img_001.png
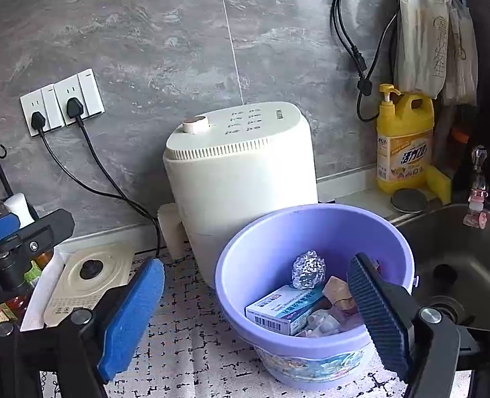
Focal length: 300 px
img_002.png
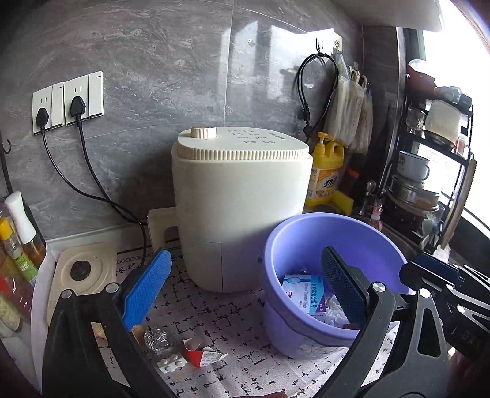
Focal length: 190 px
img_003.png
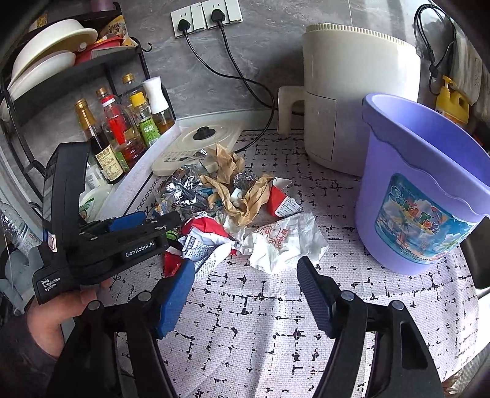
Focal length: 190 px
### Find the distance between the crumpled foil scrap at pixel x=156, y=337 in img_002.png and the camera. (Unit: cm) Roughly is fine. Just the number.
20

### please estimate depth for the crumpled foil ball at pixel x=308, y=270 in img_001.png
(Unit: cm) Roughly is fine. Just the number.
36

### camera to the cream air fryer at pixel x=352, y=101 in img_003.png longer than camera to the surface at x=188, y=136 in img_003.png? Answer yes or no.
No

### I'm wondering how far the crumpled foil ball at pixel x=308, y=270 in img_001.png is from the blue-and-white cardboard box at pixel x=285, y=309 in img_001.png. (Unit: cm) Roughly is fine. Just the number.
7

